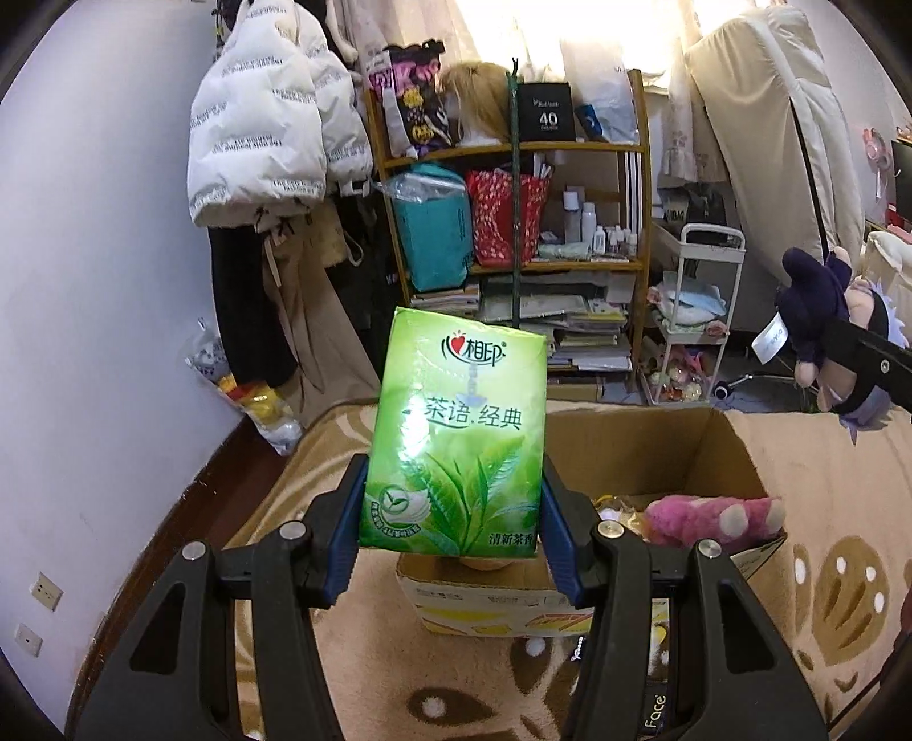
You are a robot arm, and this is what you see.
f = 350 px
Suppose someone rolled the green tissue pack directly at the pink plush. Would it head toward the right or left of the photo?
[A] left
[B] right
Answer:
[B]
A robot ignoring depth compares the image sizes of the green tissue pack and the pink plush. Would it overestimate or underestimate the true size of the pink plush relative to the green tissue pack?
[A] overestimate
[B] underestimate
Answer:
[B]
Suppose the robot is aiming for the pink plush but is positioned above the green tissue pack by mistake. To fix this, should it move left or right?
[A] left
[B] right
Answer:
[B]
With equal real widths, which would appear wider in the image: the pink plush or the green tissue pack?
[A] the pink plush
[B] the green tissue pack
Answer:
[B]
